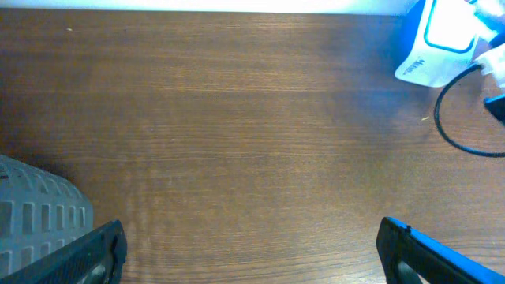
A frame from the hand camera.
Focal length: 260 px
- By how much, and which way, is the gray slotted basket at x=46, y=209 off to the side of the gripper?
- 7.4 in to the left.
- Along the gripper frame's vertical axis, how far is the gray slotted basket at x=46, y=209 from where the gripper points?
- 3.3 in down.
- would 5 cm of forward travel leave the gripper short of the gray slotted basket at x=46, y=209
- Yes.
